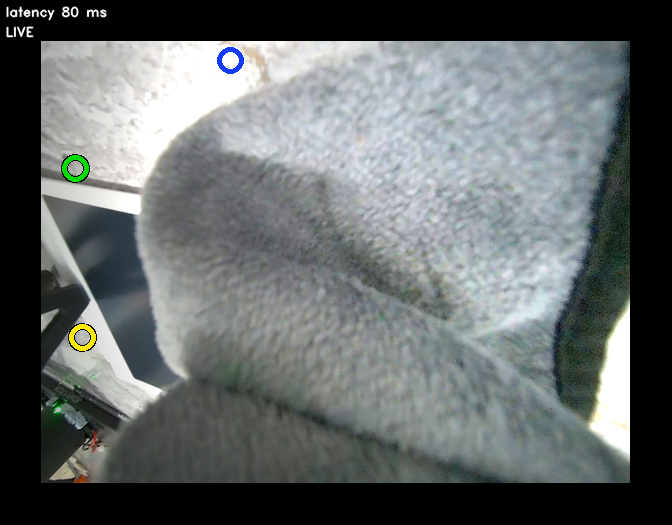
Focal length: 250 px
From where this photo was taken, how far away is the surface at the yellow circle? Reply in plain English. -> Roughly 18 centimeters.
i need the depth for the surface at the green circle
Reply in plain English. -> Maybe 10 centimeters.
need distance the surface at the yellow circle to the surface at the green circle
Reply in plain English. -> roughly 16 centimeters
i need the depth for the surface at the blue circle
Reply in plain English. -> 7 centimeters, roughly.
